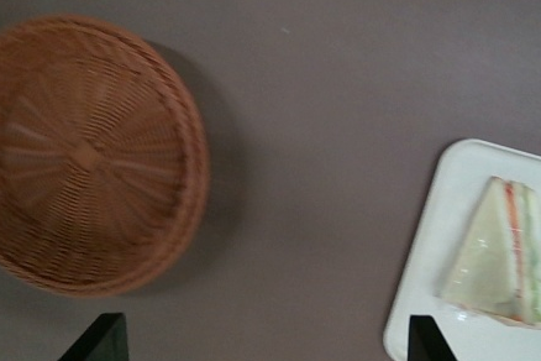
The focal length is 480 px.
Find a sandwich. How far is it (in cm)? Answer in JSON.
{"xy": [500, 255], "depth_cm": 50.9}
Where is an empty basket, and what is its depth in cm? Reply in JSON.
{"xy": [73, 151], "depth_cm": 53.1}
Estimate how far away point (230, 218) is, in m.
0.535
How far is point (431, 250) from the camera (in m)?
0.516
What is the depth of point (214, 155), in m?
0.526
